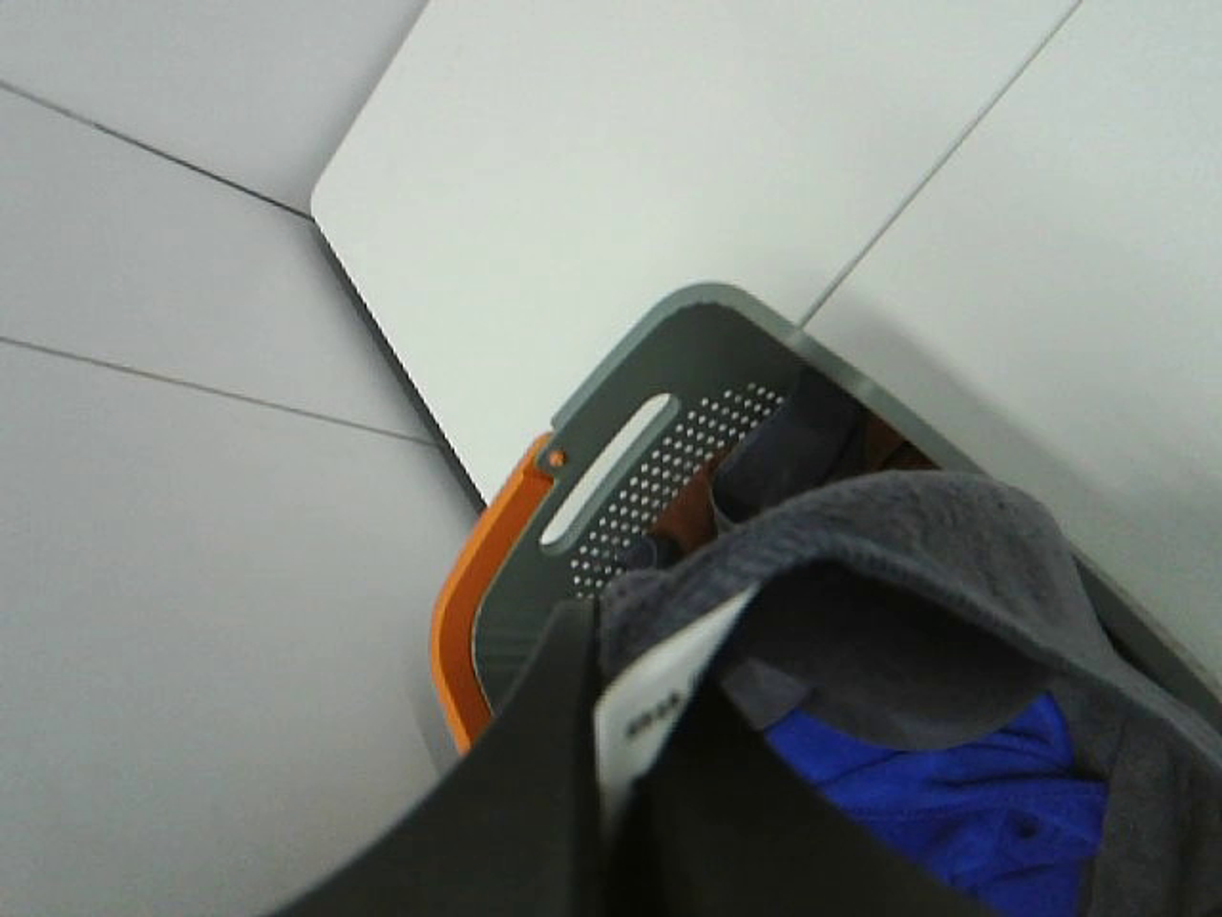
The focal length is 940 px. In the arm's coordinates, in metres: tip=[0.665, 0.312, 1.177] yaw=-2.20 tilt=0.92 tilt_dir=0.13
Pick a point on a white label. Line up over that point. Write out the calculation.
White label: at (671, 692)
Where the gripper would land: (1218, 668)
Offset right in the image ≈ 0.024 m (measured in the arm's xy plane; from this camera angle, the point appears left of the landing spot)
Offset up in the image ≈ -0.002 m
Image right, in the arm's axes = (cos(yaw), sin(yaw)) = (cos(-2.20), sin(-2.20)) = (-0.589, -0.808)
Image up, in the arm's axes = (-sin(yaw), cos(yaw)) = (0.808, -0.589)
Move = offset right × image right + offset up × image up = 0.024 × (-0.589, -0.808) + (-0.002) × (0.808, -0.589) = (-0.016, -0.018) m
Goal = tip + move = (0.665, 0.312) + (-0.016, -0.018) = (0.649, 0.294) m
Distance to move = √((-0.016)² + (-0.018)²) = 0.024 m
Already lined up (within 0.02 m)? 0.024 ≥ 0.02, so no
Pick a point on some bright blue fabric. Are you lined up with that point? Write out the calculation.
Bright blue fabric: at (953, 801)
Where the gripper would land: (1218, 668)
Offset right in the image ≈ -0.098 m
Offset up in the image ≈ -0.059 m
Image right, in the arm's axes = (cos(yaw), sin(yaw)) = (cos(-2.20), sin(-2.20)) = (-0.589, -0.808)
Image up, in the arm's axes = (-sin(yaw), cos(yaw)) = (0.808, -0.589)
Move = offset right × image right + offset up × image up = -0.098 × (-0.589, -0.808) + (-0.059) × (0.808, -0.589) = (0.010, 0.114) m
Goal = tip + move = (0.665, 0.312) + (0.010, 0.114) = (0.675, 0.426) m
Distance to move = √(0.010² + 0.114²) = 0.114 m
Lined up (within 0.02 m)? 0.114 ≥ 0.02, so no
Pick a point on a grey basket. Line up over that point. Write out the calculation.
Grey basket: at (659, 362)
Where the gripper would land: (1218, 668)
Offset right in the image ≈ -0.189 m
Offset up in the image ≈ 0.143 m
Image right, in the arm's axes = (cos(yaw), sin(yaw)) = (cos(-2.20), sin(-2.20)) = (-0.589, -0.808)
Image up, in the arm's axes = (-sin(yaw), cos(yaw)) = (0.808, -0.589)
Move = offset right × image right + offset up × image up = -0.189 × (-0.589, -0.808) + 0.143 × (0.808, -0.589) = (0.227, 0.068) m
Goal = tip + move = (0.665, 0.312) + (0.227, 0.068) = (0.892, 0.380) m
Distance to move = √(0.227² + 0.068²) = 0.237 m
Already lined up (within 0.02 m)? 0.237 ≥ 0.02, so no
